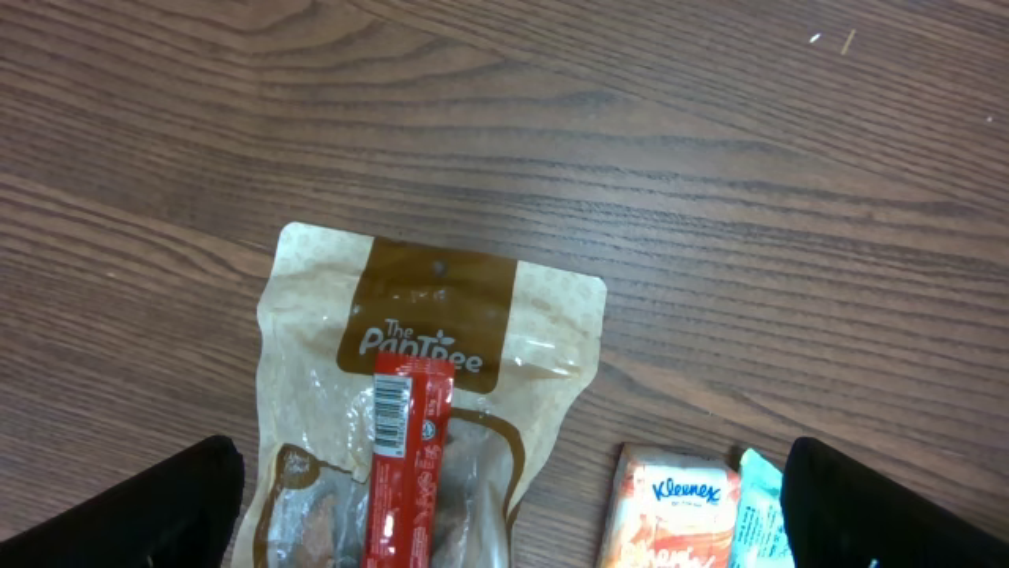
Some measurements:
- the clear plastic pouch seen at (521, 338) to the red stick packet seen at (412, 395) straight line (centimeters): 5.3
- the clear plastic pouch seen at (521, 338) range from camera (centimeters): 22.7
